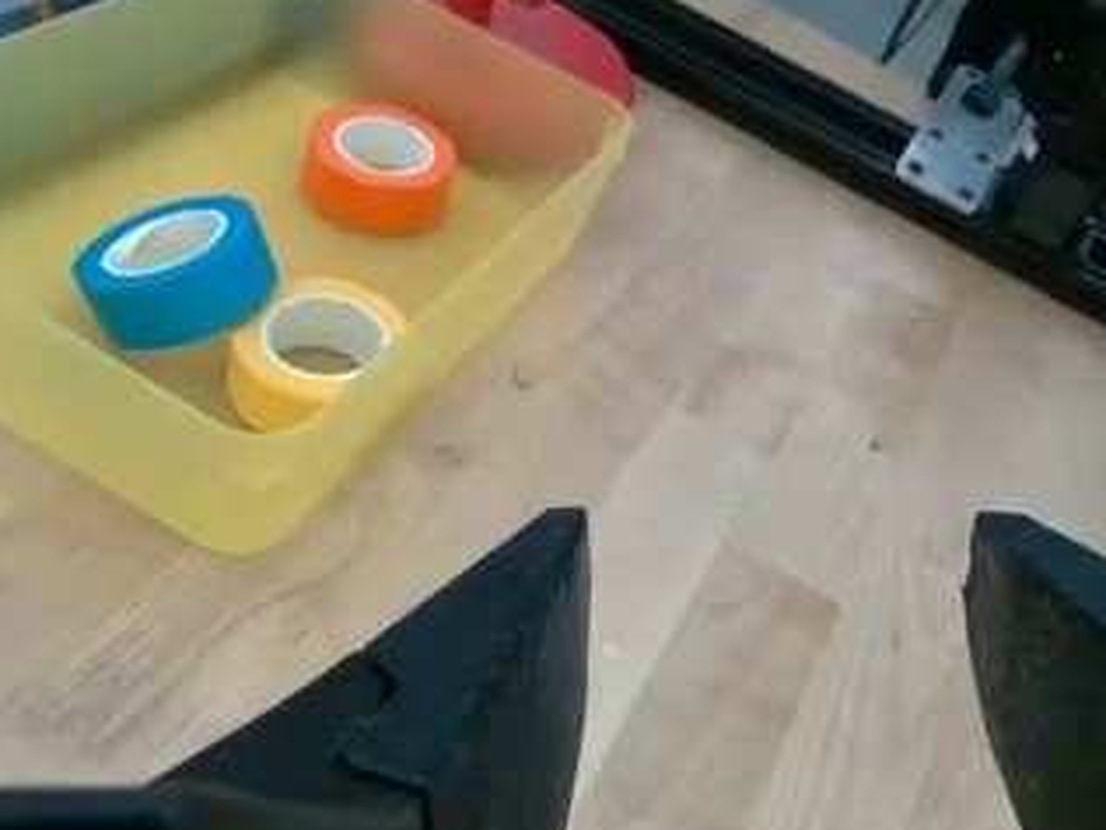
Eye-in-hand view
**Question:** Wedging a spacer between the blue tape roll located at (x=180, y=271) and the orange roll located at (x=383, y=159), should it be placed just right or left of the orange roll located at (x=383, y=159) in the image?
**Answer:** Left.

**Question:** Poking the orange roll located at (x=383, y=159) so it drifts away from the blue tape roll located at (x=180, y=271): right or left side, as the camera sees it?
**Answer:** Left.

